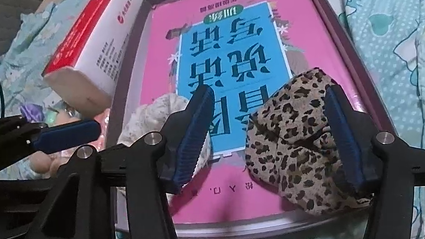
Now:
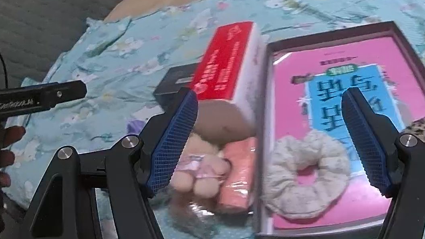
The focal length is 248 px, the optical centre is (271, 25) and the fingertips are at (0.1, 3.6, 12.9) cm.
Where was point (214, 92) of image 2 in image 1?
[64, 60]
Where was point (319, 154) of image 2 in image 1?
[161, 125]
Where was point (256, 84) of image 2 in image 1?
[120, 45]
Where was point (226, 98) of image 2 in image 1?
[71, 64]
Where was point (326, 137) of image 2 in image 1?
[178, 101]
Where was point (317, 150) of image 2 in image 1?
[157, 120]
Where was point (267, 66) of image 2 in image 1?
[142, 23]
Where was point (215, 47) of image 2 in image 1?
[85, 12]
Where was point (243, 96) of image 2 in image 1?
[93, 60]
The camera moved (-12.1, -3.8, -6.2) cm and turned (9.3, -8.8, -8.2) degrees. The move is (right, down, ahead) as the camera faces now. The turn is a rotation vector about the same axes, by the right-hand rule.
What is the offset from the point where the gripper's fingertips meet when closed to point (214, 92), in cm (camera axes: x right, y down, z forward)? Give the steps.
Same point in image 1: (64, 60)
Lens distortion: too large to triangulate
Depth by eye ≈ 27.1 cm
Right of the camera ≈ -6.5 cm
Down from the camera ≈ 7.7 cm
From the fingertips = (right, down, depth) − fingertips = (-6.5, 7.7, 27.1) − (0.1, 3.6, 12.9) = (-6.6, 4.1, 14.2) cm
Is that point where the fingertips would close? no
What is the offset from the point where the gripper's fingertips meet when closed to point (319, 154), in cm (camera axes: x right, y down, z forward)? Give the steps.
Same point in image 1: (161, 125)
Lens distortion: too large to triangulate
Depth by eye ≈ 23.3 cm
Right of the camera ≈ 5.0 cm
Down from the camera ≈ 13.6 cm
From the fingertips = (right, down, depth) − fingertips = (5.0, 13.6, 23.3) − (0.1, 3.6, 12.9) = (4.9, 10.0, 10.4) cm
Is that point where the fingertips would close? no
